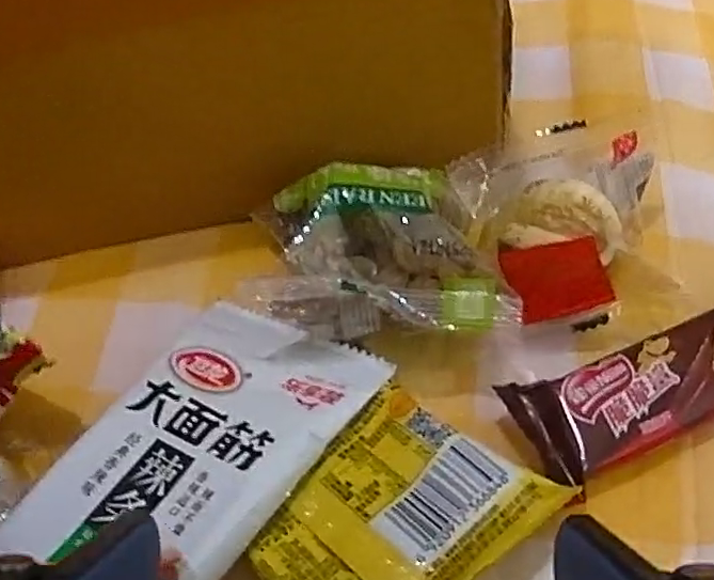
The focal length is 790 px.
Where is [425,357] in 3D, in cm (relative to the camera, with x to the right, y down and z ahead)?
(1.9, 1.8, 21.8)

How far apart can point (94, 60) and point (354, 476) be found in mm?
126

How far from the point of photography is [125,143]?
223 millimetres

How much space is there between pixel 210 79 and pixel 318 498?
0.113 metres

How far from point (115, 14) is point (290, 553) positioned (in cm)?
13.8

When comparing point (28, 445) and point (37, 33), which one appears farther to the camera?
point (28, 445)

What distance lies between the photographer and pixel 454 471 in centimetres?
17.7

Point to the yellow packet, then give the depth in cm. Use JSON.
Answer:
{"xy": [405, 535], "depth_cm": 17.0}

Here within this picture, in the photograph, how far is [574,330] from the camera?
0.214 metres

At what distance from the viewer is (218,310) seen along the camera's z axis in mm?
228

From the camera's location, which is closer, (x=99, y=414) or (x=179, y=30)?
(x=179, y=30)

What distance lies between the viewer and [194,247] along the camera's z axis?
254 mm

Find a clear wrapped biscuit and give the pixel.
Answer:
[564, 226]

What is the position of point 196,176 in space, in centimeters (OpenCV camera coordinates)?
(-4.8, -3.5, 23.9)

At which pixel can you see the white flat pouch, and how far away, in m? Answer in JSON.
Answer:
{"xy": [201, 450], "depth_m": 0.187}

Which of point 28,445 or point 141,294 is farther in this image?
point 141,294

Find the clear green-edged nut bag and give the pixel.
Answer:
(373, 236)

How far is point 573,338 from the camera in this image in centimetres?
21.4

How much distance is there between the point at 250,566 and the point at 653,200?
0.163 meters

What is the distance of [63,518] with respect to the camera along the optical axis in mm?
178

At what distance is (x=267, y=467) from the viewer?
0.597ft
